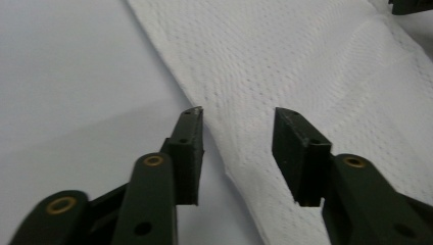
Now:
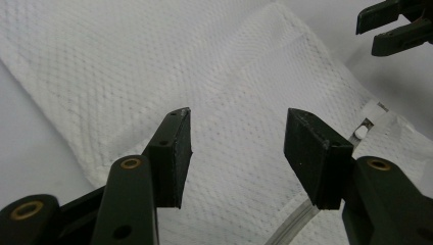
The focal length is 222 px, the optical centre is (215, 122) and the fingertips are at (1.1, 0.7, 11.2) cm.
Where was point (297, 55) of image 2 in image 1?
[408, 74]
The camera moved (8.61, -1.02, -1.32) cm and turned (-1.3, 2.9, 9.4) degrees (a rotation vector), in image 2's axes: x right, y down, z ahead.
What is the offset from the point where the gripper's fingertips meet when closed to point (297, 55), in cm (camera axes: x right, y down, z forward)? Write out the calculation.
Same point in image 1: (408, 74)
Lens distortion: small
Corrected for the turn = (408, 74) rotated by (1.3, -2.9, -9.4) degrees = (380, 42)
Shift in x = 380 − 297 = 83 px
Pixels from centre = 380 − 215 = 165 px
Depth = (focal length × move right − pixels from centre × move ahead) ÷ shift = (222 × 8.61 − 165 × (-1.32)) ÷ 83 = (1911.42 − (-217.8)) ÷ 83 = 2129.22 ÷ 83 = 25.7 cm
Right of the camera = (x − centre x) × depth ÷ focal length = (297 − 215) × 25.7 ÷ 222 = 9.5 cm
Down from the camera = (y − centre y) × depth ÷ focal length = (55 − 122) × 25.7 ÷ 222 = -7.8 cm
From the fingertips = (right, down, depth) − fingertips = (9.5, -7.8, 25.7) − (1.1, 0.7, 11.2) = (8.4, -8.5, 14.5) cm
Between the fingers? no
